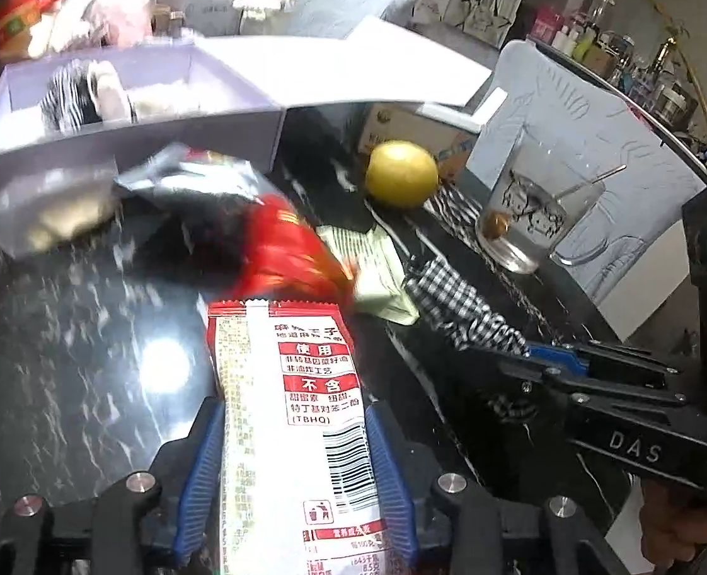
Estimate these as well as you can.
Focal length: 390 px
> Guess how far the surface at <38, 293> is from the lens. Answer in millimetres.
about 160 mm
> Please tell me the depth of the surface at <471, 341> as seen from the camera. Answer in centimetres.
about 17.8 cm
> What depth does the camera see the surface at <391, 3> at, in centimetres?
about 53.6 cm
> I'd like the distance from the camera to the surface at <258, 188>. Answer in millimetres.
about 203 mm
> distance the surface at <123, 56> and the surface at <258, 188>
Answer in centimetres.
about 30.0 cm
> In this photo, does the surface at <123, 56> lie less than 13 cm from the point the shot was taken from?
nope
